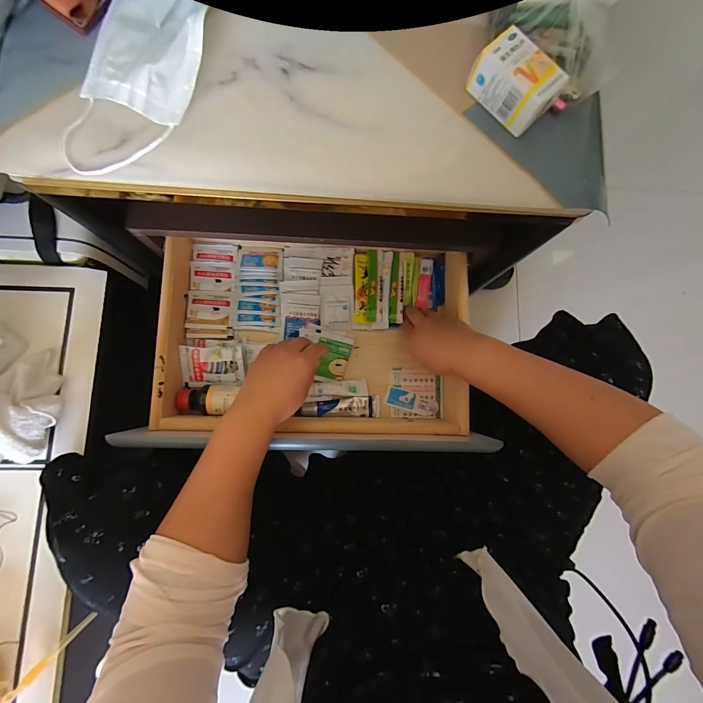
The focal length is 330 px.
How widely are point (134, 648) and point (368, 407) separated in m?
0.339

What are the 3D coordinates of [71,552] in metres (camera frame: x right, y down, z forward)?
(-0.259, 0.186, 0.304)

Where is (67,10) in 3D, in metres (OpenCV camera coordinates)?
(-0.226, -0.271, 0.262)

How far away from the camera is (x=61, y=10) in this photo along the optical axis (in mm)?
259

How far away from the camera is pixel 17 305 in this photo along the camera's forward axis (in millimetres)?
376

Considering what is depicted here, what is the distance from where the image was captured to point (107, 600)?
0.305 m

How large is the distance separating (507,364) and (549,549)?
262mm

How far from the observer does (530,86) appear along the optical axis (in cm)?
26.1

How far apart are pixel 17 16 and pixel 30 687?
0.628 m

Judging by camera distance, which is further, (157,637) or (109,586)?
(109,586)

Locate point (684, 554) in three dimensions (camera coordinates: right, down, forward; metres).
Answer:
(0.216, 0.132, 0.214)

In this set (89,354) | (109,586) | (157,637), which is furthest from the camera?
(89,354)

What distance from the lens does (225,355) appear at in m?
0.465

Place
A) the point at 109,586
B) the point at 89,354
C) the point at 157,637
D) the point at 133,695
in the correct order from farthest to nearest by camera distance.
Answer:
the point at 89,354, the point at 109,586, the point at 157,637, the point at 133,695

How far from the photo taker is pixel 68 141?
0.264 metres

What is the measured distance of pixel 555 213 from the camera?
0.297 m

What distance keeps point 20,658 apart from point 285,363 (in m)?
0.405

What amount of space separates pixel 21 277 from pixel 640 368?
0.738m

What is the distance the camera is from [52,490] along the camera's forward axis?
32.6 centimetres

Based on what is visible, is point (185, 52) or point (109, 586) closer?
point (185, 52)

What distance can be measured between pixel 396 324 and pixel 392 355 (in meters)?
0.047

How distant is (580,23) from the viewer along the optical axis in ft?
0.872

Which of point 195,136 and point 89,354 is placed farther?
point 89,354
